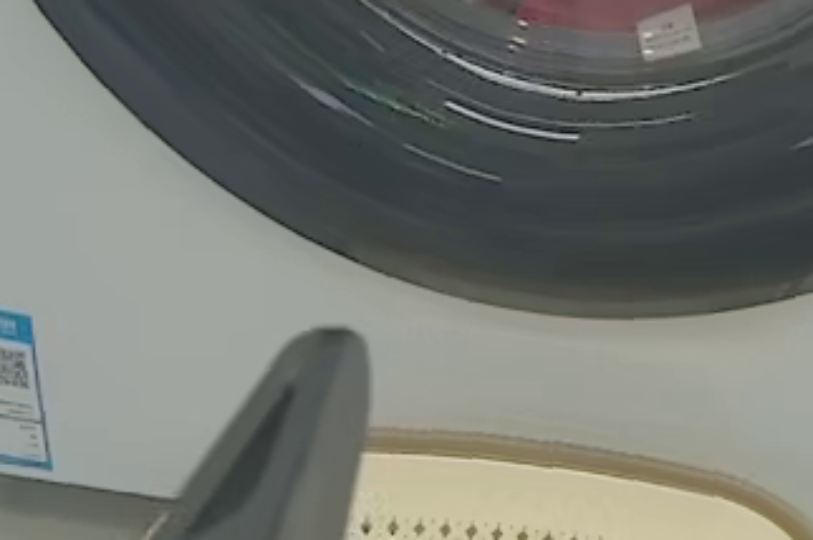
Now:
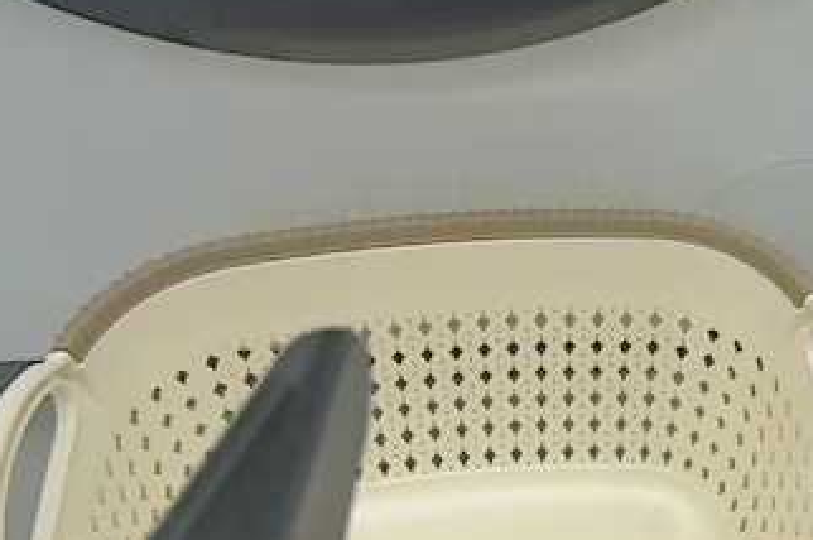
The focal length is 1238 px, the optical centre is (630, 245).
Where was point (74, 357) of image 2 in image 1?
hidden
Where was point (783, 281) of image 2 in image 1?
out of view
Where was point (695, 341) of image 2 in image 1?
out of view
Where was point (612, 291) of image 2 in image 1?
[663, 534]
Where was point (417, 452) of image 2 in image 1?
out of view
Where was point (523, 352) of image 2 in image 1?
out of view
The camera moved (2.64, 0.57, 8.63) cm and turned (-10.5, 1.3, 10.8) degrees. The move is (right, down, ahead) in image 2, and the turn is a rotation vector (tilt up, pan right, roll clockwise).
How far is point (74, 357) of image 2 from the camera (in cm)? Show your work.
Same point in image 1: hidden, so can't triangulate
Depth by eye ≈ 43.3 cm
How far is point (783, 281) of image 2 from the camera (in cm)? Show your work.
Same point in image 1: out of view, so can't triangulate
Depth by eye ≈ 48.5 cm
